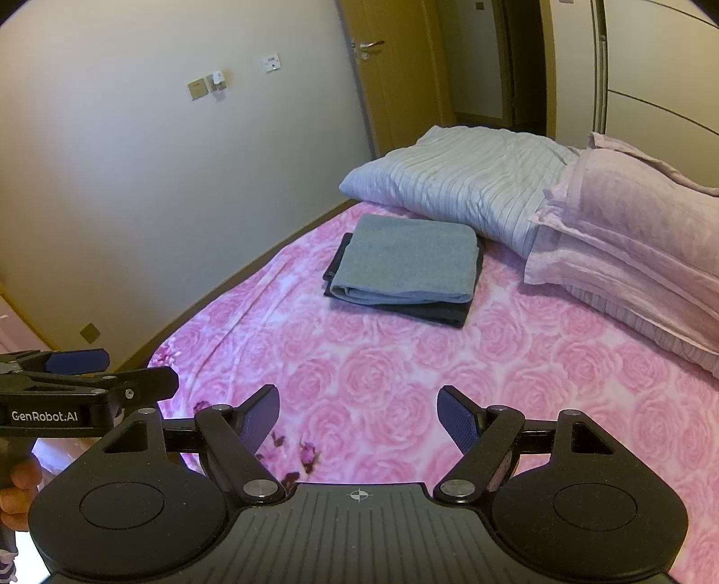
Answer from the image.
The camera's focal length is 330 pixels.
What's the distance to the spot at (477, 59) from the camera position? Tell me briefly. -> The camera is separated from the spot at (477, 59) by 2142 millimetres.
How far apart are the spot at (477, 59) and the spot at (263, 44) in real space, point to point? Tell me briefly. -> Going straight from the spot at (477, 59) to the spot at (263, 44) covers 1944 millimetres.
Depth of the spot at (548, 255) from the viewer? Tell me briefly. -> Relative to the camera, the spot at (548, 255) sits at a depth of 522 millimetres.
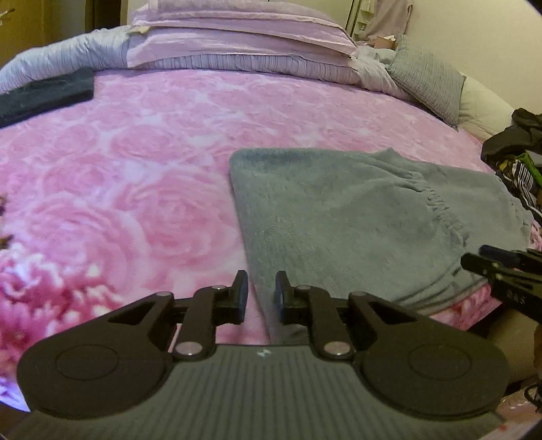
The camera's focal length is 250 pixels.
What's the distance to the spot at (75, 222) from the camera position? Tell me briefly. -> The camera is separated from the spot at (75, 222) by 202 millimetres.
How far apart are the spot at (253, 247) and the spot at (255, 80) in real space, point to point? Tell me briefly. -> Going straight from the spot at (253, 247) to the spot at (255, 80) covers 595 millimetres.
Depth of the spot at (223, 40) from the viewer? Tell me briefly. -> Relative to the camera, the spot at (223, 40) sits at a depth of 614 millimetres.
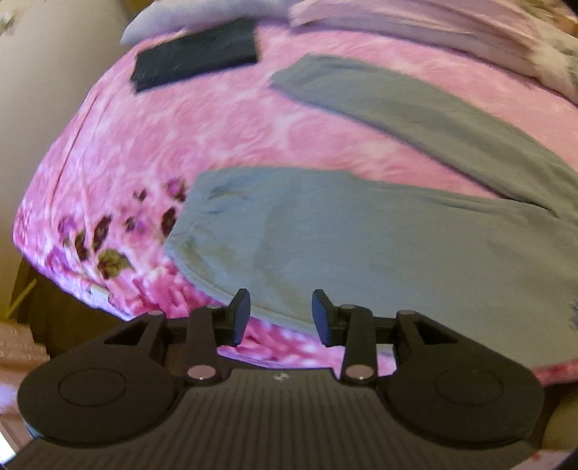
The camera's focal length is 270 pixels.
What's the distance to the spot at (149, 246) from the camera position? Tell me briefly. -> The camera is separated from the spot at (149, 246) by 355 millimetres.
How far apart are the spot at (274, 185) and the spot at (354, 157) in real space, point to point? Tell me briefly. -> Going straight from the spot at (274, 185) to the spot at (354, 157) covers 135 millimetres.
Depth of the spot at (510, 265) from the viewer? Tell me briefly. -> Relative to the camera, the spot at (510, 265) sits at a depth of 276 millimetres.
